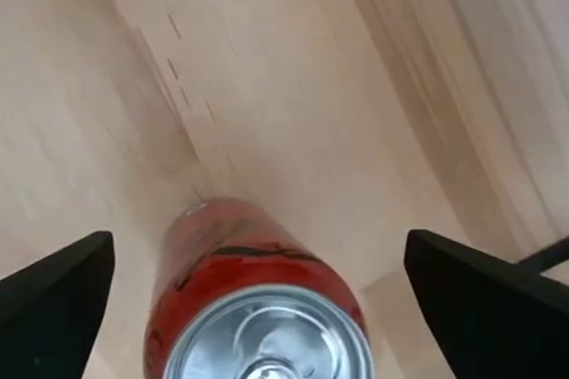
To point the jaws dead-on at the red can at (x=248, y=328), how much should they move horizontally and vertically in the tool frame? Use centimetres. Reply in plain English. Answer: Needs 0.5 cm to the left and 1.8 cm down to point at the red can at (x=248, y=328).
